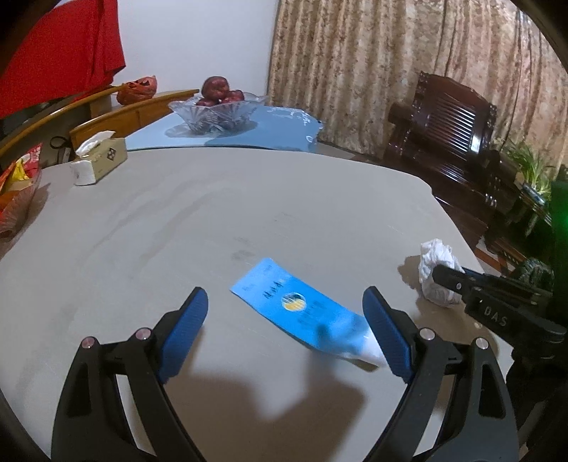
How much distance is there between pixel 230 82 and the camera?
5.388ft

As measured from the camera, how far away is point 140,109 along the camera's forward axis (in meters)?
0.833

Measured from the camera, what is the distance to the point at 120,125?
0.771m

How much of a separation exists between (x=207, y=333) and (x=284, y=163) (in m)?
0.304

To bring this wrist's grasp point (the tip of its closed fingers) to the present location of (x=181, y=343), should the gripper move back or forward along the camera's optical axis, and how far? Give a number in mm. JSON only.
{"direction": "back", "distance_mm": 54}

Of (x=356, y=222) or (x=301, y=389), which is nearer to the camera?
(x=301, y=389)

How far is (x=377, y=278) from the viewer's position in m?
0.196

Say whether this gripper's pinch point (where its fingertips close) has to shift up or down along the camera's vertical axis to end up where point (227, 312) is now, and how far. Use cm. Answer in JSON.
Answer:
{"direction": "down", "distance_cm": 2.6}

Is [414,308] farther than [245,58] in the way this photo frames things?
No

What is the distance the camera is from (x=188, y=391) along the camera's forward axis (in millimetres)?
106

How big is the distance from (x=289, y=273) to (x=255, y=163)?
23.4 centimetres

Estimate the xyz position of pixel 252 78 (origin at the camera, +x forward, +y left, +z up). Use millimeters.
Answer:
(1833, 346, 1598)

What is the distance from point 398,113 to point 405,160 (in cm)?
26.9

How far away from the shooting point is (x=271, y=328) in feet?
0.496

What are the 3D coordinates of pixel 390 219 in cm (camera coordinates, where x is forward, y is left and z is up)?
(27.4, -14.2, 1.9)

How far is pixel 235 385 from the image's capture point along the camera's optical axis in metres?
0.116

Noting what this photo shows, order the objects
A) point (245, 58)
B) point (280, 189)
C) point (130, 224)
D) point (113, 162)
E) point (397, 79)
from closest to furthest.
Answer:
1. point (130, 224)
2. point (280, 189)
3. point (113, 162)
4. point (397, 79)
5. point (245, 58)

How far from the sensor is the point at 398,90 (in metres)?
1.418

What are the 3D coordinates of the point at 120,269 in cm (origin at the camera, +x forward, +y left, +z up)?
(16.9, 16.5, -3.6)

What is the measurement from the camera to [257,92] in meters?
2.000

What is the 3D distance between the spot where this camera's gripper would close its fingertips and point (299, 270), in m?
0.067

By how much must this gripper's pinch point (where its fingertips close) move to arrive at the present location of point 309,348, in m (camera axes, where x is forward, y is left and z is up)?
(0.011, -0.017, -0.048)

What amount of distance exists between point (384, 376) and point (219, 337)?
0.126m

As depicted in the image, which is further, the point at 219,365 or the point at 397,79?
the point at 397,79

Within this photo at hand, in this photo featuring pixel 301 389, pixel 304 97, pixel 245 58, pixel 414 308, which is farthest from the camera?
pixel 304 97

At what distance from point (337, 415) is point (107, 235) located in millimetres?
294

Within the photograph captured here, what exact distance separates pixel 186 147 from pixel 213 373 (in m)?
0.449
